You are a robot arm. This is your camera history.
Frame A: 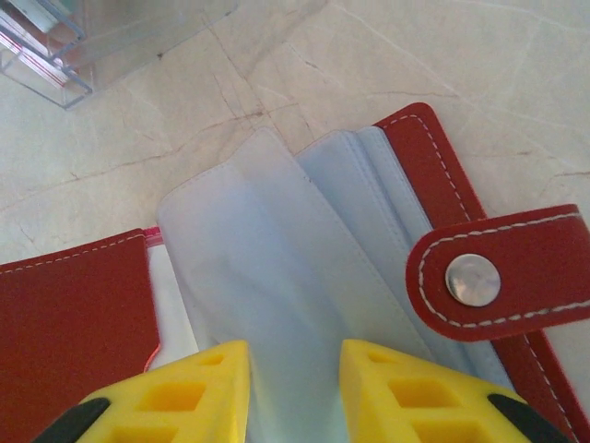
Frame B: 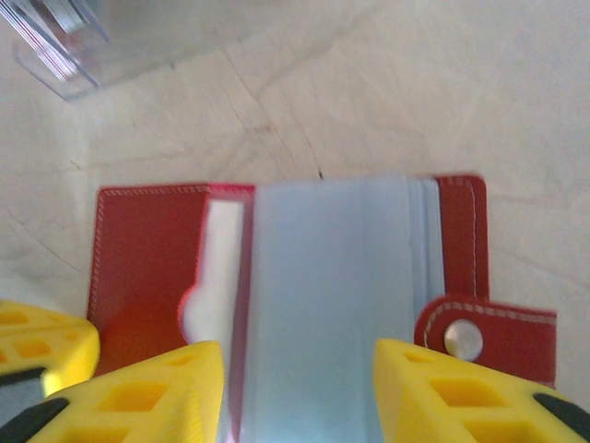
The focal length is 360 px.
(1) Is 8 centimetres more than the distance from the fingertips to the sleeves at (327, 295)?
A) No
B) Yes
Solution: B
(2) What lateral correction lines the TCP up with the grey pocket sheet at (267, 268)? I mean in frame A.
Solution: left by 0.8 centimetres
